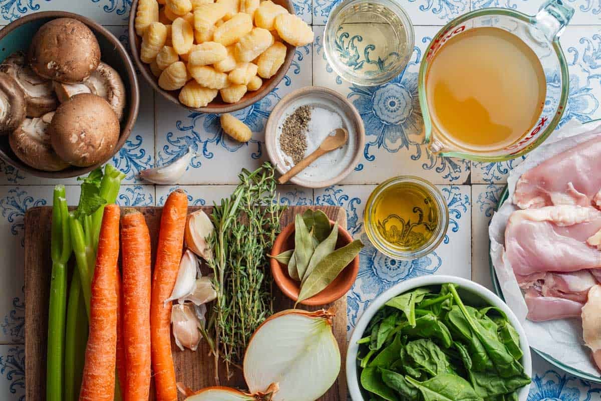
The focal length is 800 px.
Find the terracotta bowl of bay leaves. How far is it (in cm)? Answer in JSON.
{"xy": [295, 285], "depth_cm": 66.3}
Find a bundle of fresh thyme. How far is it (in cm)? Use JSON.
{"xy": [241, 264], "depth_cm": 66.4}
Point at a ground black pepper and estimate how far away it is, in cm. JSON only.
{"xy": [295, 133], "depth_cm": 69.7}
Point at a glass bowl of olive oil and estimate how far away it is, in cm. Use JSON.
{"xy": [405, 217], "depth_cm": 70.2}
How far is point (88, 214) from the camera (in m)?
0.653
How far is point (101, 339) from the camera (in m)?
0.643
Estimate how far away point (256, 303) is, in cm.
65.5
